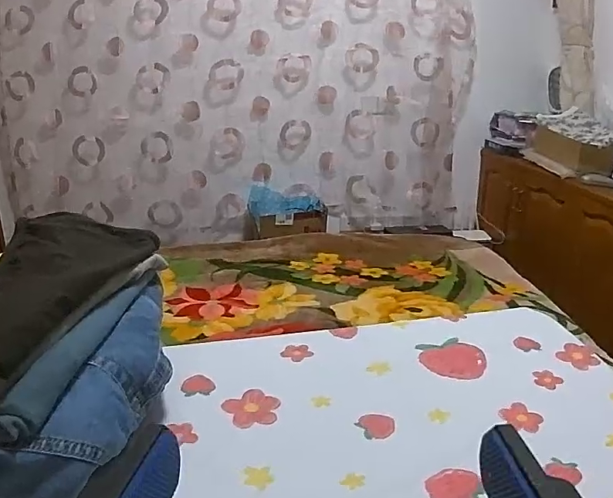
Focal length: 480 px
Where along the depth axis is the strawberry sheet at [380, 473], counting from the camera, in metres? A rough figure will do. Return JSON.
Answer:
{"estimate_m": 0.33}
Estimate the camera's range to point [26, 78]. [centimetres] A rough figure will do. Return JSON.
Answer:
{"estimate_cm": 178}
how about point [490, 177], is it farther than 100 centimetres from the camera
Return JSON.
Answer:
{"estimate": true}
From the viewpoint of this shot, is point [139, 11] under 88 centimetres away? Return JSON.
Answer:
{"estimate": false}
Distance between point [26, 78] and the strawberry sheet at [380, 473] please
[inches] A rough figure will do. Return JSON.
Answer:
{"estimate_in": 86}
